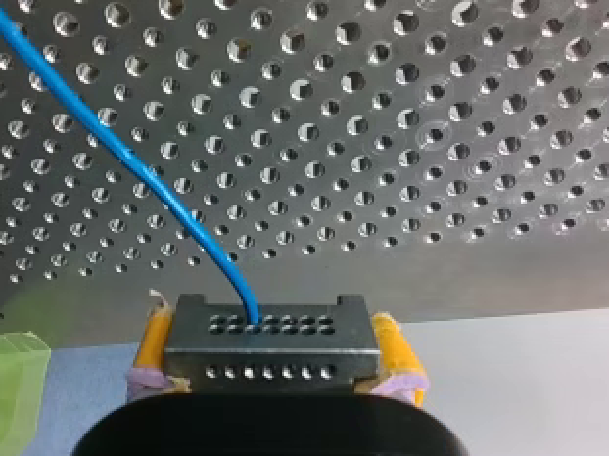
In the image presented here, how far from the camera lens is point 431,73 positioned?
228 millimetres

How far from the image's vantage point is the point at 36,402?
13.91 inches

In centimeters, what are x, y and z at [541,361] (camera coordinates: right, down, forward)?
(19.9, 11.2, 51.0)

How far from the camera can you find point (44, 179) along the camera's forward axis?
0.263 m

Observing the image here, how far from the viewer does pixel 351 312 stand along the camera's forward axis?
0.117 m

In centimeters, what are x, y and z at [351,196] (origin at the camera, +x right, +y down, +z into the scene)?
(2.1, -1.4, 27.1)

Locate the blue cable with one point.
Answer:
(136,165)

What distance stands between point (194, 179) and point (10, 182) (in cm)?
8.6

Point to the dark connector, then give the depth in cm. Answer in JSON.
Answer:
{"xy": [269, 355], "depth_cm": 10.6}

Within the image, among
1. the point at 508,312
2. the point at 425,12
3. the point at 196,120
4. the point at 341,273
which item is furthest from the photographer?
the point at 508,312

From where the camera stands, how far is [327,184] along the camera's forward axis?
10.47 inches

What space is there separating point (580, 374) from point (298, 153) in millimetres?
383

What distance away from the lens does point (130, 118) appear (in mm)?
240

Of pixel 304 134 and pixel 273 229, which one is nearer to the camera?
pixel 304 134

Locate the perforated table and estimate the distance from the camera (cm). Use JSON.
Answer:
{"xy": [474, 139], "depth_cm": 24.9}

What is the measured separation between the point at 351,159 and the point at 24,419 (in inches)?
10.29

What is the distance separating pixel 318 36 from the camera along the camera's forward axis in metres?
0.217

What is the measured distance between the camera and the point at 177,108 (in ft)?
0.779

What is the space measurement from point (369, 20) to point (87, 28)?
102mm

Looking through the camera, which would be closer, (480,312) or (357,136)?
(357,136)
